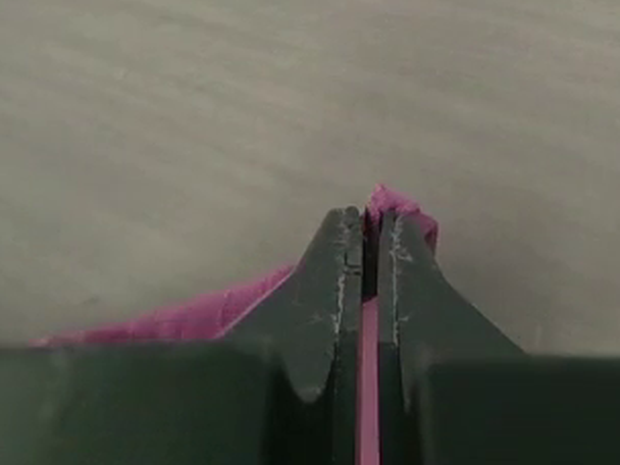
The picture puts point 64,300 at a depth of four hundred five millimetres.
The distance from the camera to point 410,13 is three hundred sixty-nine millimetres.
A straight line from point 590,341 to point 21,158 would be three hundred millimetres long.
